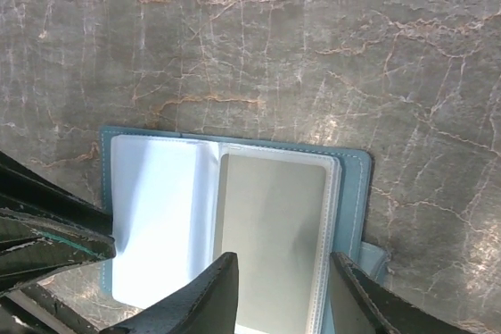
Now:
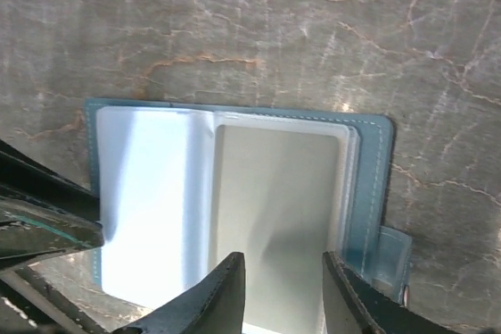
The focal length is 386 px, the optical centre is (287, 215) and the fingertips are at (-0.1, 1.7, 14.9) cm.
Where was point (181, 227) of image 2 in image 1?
[190, 244]
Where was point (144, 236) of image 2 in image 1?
[157, 253]
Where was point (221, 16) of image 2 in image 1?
[226, 63]
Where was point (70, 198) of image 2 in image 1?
[88, 216]
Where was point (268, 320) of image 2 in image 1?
[265, 323]
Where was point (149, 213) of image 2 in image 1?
[161, 233]
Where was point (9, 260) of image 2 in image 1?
[32, 272]
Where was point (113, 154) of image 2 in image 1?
[127, 177]
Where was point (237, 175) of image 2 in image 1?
[239, 197]
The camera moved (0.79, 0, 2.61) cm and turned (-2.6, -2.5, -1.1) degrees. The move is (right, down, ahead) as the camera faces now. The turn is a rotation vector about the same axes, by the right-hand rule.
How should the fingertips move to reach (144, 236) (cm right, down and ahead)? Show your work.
Same point in image 1: (157, 253)
Lens distortion: small
With the camera's turn undone = (157, 253) rotated by (2.6, 2.5, 1.1) degrees = (175, 233)
Shift in x = 175 - 144 = 31 px
Pixels from centre = 175 - 287 = -112 px
Depth = (focal length * move right - pixels from centre * move ahead) / shift = (386 * 0.79 - (-112) * 2.61) / 31 = (304.94 - (-292.32)) / 31 = 597.26 / 31 = 19.3 cm
Right of the camera = (x - centre x) * depth / focal length = (144 - 287) * 19.3 / 386 = -7.2 cm
Down from the camera = (y - centre y) * depth / focal length = (236 - 215) * 19.3 / 386 = 1.1 cm
From the fingertips = (right, down, depth) - fingertips = (-7.2, 1.1, 19.3) - (-0.1, 1.7, 14.9) = (-7.1, -0.6, 4.4) cm
Between the fingers? no
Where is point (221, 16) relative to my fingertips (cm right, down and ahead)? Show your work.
Same point in image 1: (226, 63)
Lens distortion: small
With the camera's turn undone = (226, 63) rotated by (2.6, 2.5, 1.1) degrees = (245, 42)
Shift in y = 42 - 16 = 26 px
Pixels from centre = 42 - 215 = -173 px
Depth = (focal length * move down - pixels from centre * move ahead) / shift = (386 * 0 - (-173) * 2.61) / 26 = (0 - (-451.53)) / 26 = 451.53 / 26 = 17.4 cm
Right of the camera = (x - centre x) * depth / focal length = (221 - 287) * 17.4 / 386 = -3.0 cm
Down from the camera = (y - centre y) * depth / focal length = (16 - 215) * 17.4 / 386 = -9.0 cm
From the fingertips = (right, down, depth) - fingertips = (-3.0, -9.0, 17.4) - (-0.1, 1.7, 14.9) = (-2.9, -10.7, 2.5) cm
Between the fingers? no
